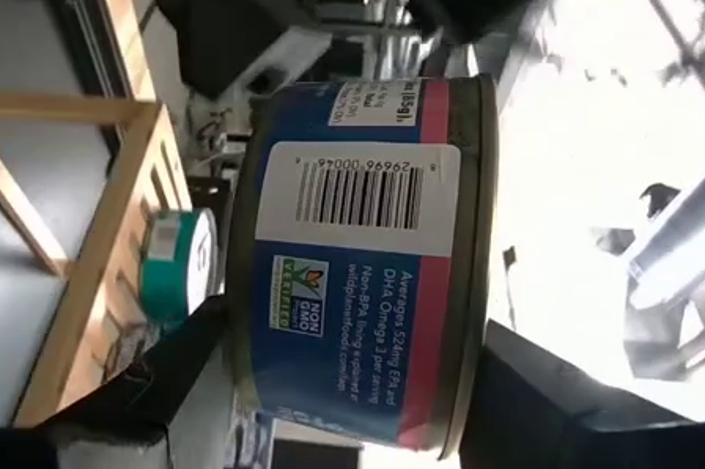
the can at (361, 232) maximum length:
0.069 m
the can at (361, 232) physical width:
0.044 m
